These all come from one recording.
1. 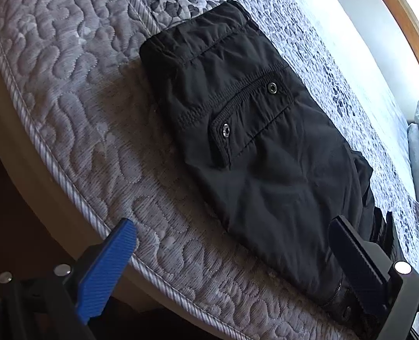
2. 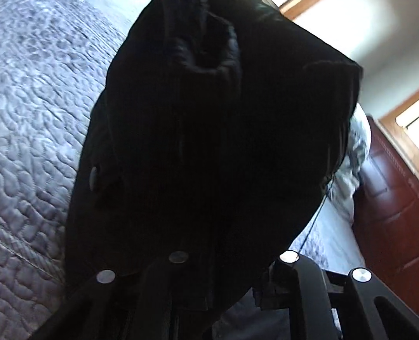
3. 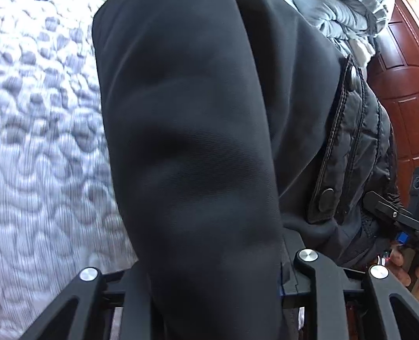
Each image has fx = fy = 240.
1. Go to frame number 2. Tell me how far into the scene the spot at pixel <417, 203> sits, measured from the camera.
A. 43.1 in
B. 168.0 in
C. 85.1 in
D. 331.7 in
A
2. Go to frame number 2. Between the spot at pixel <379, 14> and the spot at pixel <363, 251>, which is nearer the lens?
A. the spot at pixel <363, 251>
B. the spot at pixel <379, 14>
A
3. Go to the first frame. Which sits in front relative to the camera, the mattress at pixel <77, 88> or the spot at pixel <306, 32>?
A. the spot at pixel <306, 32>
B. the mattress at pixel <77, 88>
B
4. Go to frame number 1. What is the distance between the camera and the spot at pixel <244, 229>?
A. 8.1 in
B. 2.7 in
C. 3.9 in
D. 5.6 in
A
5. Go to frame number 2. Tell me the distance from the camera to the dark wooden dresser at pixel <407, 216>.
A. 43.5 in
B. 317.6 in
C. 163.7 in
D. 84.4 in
A
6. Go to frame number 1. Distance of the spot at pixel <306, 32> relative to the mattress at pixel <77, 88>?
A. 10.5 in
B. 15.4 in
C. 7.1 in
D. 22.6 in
D
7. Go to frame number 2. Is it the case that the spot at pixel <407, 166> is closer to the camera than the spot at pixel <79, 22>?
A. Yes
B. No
B
